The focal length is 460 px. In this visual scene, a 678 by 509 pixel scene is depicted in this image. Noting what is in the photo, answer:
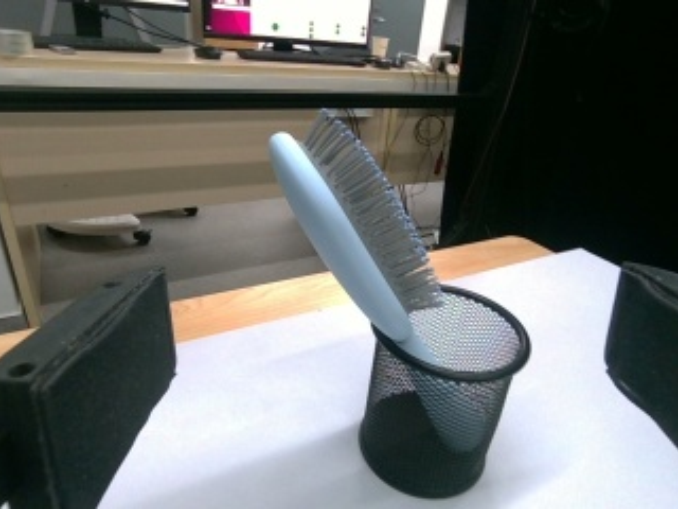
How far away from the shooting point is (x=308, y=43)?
5.515ft

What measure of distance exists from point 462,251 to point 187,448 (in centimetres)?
44.7

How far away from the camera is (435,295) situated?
0.711 ft

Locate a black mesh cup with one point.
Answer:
(443, 414)

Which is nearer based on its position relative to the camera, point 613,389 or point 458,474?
point 458,474

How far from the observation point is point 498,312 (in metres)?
0.282

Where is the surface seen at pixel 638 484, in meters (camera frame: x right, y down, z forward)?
(0.191, 0.147, 0.289)

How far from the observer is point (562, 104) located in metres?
1.420

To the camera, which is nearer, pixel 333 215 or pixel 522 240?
pixel 333 215

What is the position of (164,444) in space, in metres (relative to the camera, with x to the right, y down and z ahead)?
(-0.110, 0.120, 0.289)

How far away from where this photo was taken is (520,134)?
141.4cm

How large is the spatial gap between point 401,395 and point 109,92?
91.6cm

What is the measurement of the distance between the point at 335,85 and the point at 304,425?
4.151 feet

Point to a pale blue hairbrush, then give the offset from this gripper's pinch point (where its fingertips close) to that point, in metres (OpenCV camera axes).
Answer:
(344, 225), offset (-0.008, -0.019, 0.072)

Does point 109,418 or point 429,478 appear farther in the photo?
point 429,478

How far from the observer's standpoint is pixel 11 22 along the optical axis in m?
1.721

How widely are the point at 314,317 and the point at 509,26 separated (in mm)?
1228

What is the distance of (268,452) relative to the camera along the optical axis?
11.41 inches

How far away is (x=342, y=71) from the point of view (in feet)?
4.890
